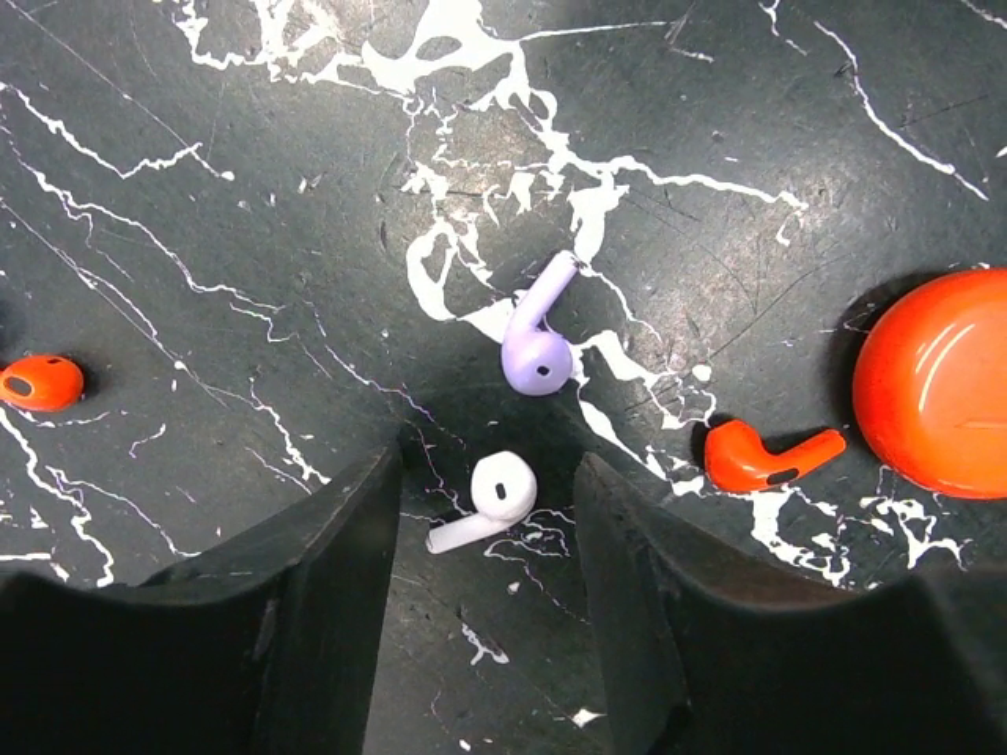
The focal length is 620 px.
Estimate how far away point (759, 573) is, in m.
0.07
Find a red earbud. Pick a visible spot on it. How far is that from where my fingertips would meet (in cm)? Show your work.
Where the fingertips would meet: at (484, 460), depth: about 14.9 cm
Red earbud: at (740, 463), depth: about 13.8 cm
Forward = object depth - fingertip depth = 13.8 - 14.9 = -1.1 cm
Right of the fingertips: about 5.7 cm
Down from the fingertips: about -0.1 cm
Distance = sqrt(forward^2 + right^2 + down^2) = sqrt((-1.1)^2 + 5.7^2 + (-0.1)^2) = 5.8 cm
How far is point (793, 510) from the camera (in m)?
0.15
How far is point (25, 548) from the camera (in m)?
0.17
